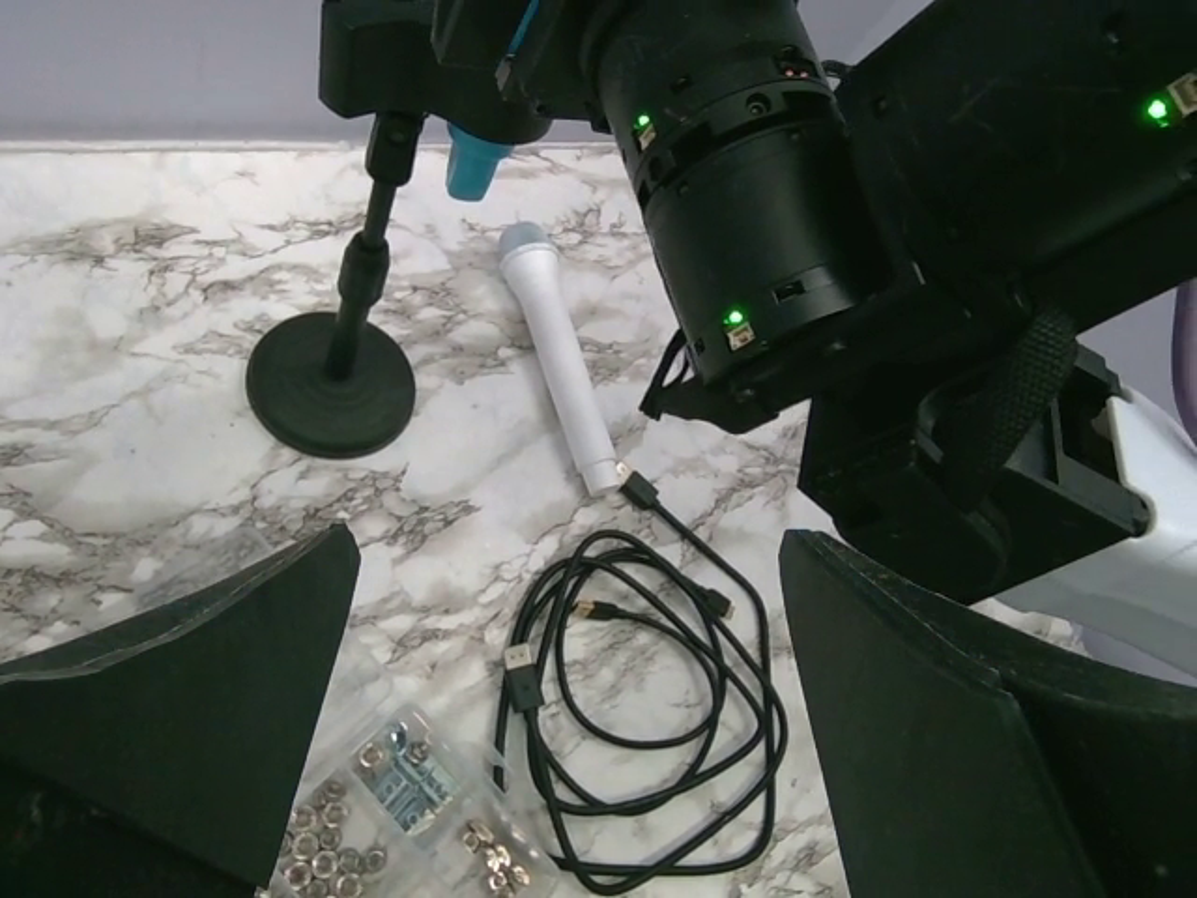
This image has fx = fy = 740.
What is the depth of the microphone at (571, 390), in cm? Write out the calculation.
Real size ≈ 23.2 cm
Opposite edges: (516, 223), (606, 493)
Size in pixels = √((606 − 516)² + (493 − 223)²) = 285 px
Distance = focal length × real size / size in pixels = 740 × 23.2 / 285 = 60.2 cm
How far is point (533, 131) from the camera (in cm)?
31.0
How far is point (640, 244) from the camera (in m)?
0.71
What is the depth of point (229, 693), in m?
0.10
